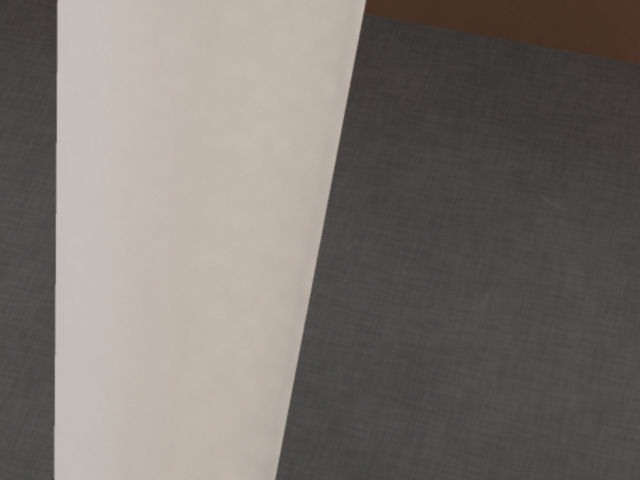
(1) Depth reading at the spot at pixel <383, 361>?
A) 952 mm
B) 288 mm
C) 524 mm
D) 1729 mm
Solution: A
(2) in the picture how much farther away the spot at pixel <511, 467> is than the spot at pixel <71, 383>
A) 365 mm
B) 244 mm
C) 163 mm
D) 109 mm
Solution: A
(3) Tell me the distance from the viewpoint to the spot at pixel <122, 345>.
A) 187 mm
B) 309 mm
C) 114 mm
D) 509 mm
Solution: D
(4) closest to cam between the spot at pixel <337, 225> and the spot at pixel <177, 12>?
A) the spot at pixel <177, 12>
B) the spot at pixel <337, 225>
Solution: A
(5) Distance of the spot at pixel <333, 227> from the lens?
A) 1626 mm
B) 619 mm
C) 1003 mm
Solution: C
